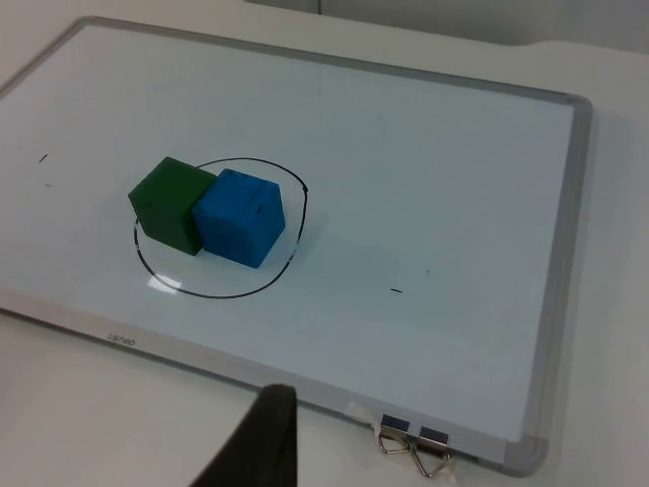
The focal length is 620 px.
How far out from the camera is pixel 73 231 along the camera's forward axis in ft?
1.74

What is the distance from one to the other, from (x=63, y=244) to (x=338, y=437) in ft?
0.94

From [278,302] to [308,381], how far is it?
0.07m

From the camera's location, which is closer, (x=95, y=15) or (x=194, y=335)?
(x=194, y=335)

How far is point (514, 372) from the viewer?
0.43 meters

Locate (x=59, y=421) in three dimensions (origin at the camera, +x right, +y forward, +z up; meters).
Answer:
(-0.178, 0.421, -0.108)

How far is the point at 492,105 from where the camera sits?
0.61m

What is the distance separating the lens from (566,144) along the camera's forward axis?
57.1 cm

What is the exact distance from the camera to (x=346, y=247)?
0.50 m

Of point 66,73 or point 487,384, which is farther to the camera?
point 66,73

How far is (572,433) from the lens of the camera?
0.40m

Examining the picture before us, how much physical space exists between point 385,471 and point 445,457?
0.04m

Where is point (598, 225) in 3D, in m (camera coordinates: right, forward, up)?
(0.226, 0.513, 0.029)

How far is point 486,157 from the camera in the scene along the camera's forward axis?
56.4 cm

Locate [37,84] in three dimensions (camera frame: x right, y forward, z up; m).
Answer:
(-0.308, 0.672, 0.190)

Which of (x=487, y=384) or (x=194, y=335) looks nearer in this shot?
(x=487, y=384)

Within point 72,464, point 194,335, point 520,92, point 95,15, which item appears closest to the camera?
point 72,464

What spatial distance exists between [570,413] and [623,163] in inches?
10.30

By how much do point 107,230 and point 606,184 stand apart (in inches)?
17.01

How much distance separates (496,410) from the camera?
40.9 cm

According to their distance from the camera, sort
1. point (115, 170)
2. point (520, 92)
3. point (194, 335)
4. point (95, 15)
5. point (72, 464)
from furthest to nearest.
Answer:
point (95, 15)
point (520, 92)
point (115, 170)
point (194, 335)
point (72, 464)

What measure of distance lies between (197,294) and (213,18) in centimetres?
42.0

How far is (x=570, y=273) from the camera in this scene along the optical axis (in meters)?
0.48
